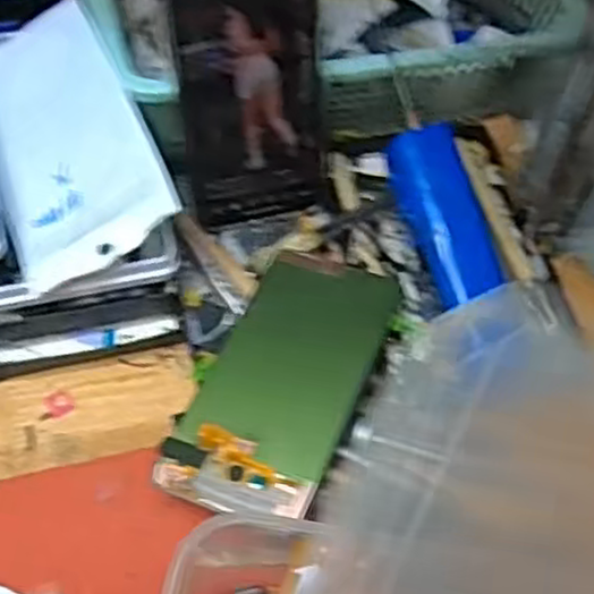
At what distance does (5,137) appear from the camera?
18.37 inches

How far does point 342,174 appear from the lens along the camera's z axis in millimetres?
515

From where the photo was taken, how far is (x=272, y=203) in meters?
0.50

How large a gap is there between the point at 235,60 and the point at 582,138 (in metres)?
0.18

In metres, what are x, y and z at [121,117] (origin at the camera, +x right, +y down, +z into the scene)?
(-0.090, -0.089, 0.449)

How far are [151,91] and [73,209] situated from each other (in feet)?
0.24

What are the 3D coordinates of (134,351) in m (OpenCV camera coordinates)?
(-0.087, 0.030, 0.449)

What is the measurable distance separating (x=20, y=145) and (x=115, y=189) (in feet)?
0.23

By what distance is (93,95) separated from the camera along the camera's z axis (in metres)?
0.46

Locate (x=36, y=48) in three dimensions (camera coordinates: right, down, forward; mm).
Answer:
(-140, -130, 474)

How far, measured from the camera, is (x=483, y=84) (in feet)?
1.78

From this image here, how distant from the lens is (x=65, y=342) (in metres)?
0.45

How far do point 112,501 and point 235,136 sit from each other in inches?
8.01

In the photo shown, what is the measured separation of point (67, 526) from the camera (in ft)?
1.26

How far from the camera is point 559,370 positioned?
0.46 metres

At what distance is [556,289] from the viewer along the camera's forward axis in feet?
1.61
